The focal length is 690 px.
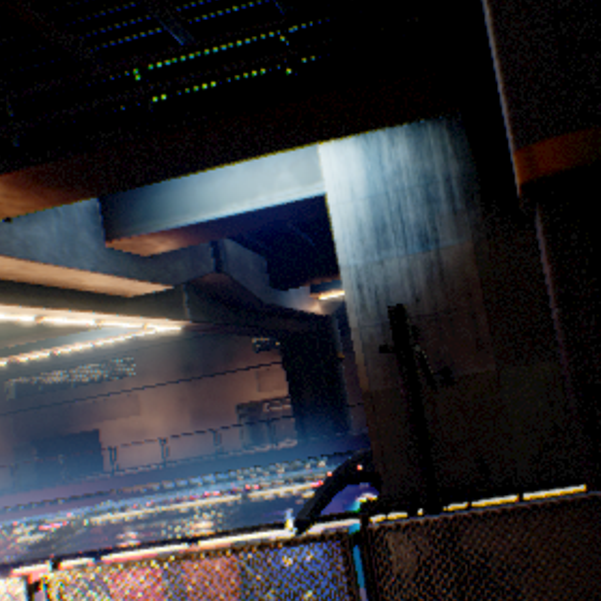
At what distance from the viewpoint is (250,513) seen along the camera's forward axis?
96.6 ft

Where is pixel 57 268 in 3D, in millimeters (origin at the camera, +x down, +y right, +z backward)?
(-638, -5309, -16782)

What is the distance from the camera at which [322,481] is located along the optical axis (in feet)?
58.3

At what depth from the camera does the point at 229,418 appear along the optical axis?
52.5 metres

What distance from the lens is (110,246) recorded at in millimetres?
18995

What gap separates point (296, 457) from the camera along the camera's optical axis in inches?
1141

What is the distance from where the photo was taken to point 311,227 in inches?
1070

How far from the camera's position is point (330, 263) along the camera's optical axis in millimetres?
28346

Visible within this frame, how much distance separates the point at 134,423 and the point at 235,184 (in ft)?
134

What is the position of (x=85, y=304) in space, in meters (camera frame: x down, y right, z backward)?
(0.22, -5.55, -19.69)

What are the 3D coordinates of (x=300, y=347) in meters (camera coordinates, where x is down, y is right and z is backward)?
(2.80, 0.28, -38.83)

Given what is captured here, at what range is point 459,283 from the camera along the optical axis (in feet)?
51.0

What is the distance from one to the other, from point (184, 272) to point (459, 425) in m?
10.6

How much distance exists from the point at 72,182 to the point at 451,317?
823 centimetres

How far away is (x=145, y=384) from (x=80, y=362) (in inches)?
224

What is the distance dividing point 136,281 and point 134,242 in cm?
125

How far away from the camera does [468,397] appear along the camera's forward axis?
50.1 ft

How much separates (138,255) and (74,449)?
43201 mm
